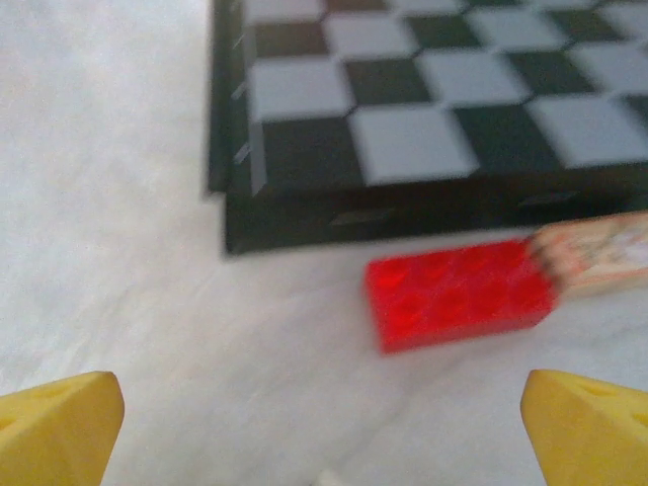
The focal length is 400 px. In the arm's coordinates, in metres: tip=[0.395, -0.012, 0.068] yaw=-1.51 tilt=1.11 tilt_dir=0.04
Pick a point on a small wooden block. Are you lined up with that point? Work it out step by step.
Small wooden block: pixel (597, 255)
Where the gripper would land, going straight down: (313, 440)
Offset right in the image ≈ 0.115 m
Offset up in the image ≈ 0.065 m
Image right, in the arm's axes = (cos(yaw), sin(yaw)) = (cos(-1.51), sin(-1.51)) = (0.061, -0.998)
Image up, in the arm's axes = (-sin(yaw), cos(yaw)) = (0.998, 0.061)
Move = offset right · image right + offset up · image up = 0.115 · (0.061, -0.998) + 0.065 · (0.998, 0.061) = (0.072, -0.111) m
Target = tip + move = (0.395, -0.012) + (0.072, -0.111) = (0.467, -0.123) m
Length of the move = √(0.072² + (-0.111)²) = 0.132 m
Lined up (within 0.02 m)? 0.132 ≥ 0.02, so no
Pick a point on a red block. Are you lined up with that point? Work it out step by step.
Red block: pixel (435, 298)
Where the gripper would land, going straight down: (313, 440)
Offset right in the image ≈ 0.042 m
Offset up in the image ≈ 0.042 m
Image right, in the arm's axes = (cos(yaw), sin(yaw)) = (cos(-1.51), sin(-1.51)) = (0.061, -0.998)
Image up, in the arm's axes = (-sin(yaw), cos(yaw)) = (0.998, 0.061)
Move = offset right · image right + offset up · image up = 0.042 · (0.061, -0.998) + 0.042 · (0.998, 0.061) = (0.044, -0.039) m
Target = tip + move = (0.395, -0.012) + (0.044, -0.039) = (0.439, -0.051) m
Length of the move = √(0.044² + (-0.039)²) = 0.059 m
Lined up (within 0.02 m)? 0.059 ≥ 0.02, so no
